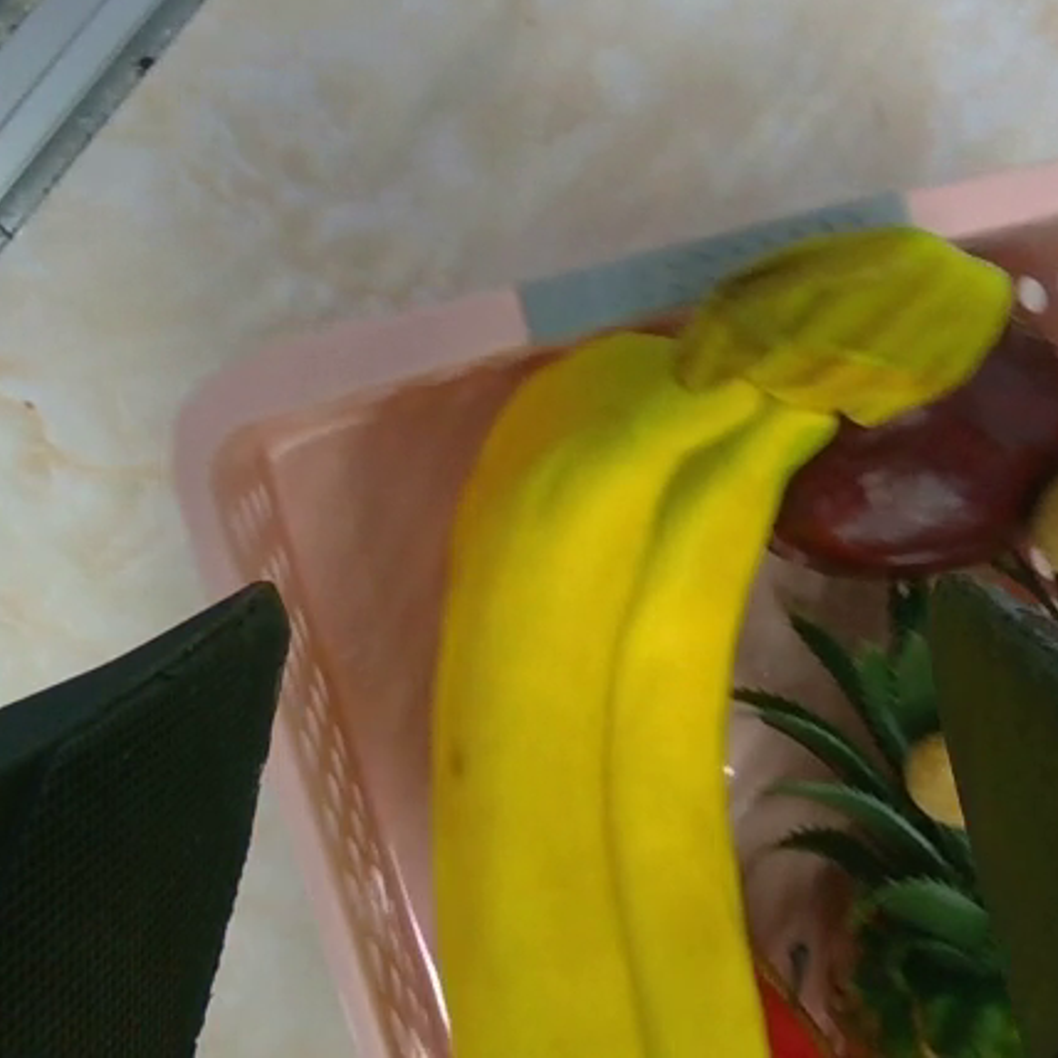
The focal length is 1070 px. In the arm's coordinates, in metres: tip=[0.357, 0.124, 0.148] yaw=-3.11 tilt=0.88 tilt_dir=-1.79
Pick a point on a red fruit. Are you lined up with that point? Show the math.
Red fruit: at (913, 500)
Spot straight below the gripper: (526, 558)
Offset right in the picture ≈ 0.084 m
Offset up in the picture ≈ 0.009 m
Picture right, in the arm's axes = (cos(yaw), sin(yaw)) = (cos(-3.11), sin(-3.11)) = (-1.000, -0.032)
Picture up, in the arm's axes = (-sin(yaw), cos(yaw)) = (0.032, -1.000)
Move = offset right * picture right + offset up * picture up = 0.084 * (-1.000, -0.032) + 0.009 * (0.032, -1.000) = (-0.084, -0.012) m
Goal = tip + move = (0.357, 0.124) + (-0.084, -0.012) = (0.273, 0.112) m
Length of the move = sqrt((-0.084)^2 + (-0.012)^2) = 0.085 m
Lined up (within 0.02 m)? 0.085 >= 0.02, so no
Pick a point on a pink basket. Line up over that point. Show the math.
Pink basket: at (300, 495)
Spot straight below the gripper: (526, 558)
Offset right in the picture ≈ -0.043 m
Offset up in the picture ≈ 0.009 m
Picture right, in the arm's axes = (cos(yaw), sin(yaw)) = (cos(-3.11), sin(-3.11)) = (-1.000, -0.032)
Picture up, in the arm's axes = (-sin(yaw), cos(yaw)) = (0.032, -1.000)
Move = offset right * picture right + offset up * picture up = -0.043 * (-1.000, -0.032) + 0.009 * (0.032, -1.000) = (0.043, -0.008) m
Goal = tip + move = (0.357, 0.124) + (0.043, -0.008) = (0.400, 0.116) m
Length of the move = sqrt(0.043^2 + (-0.008)^2) = 0.044 m
Lined up before moving (within 0.02 m)? 0.044 >= 0.02, so no
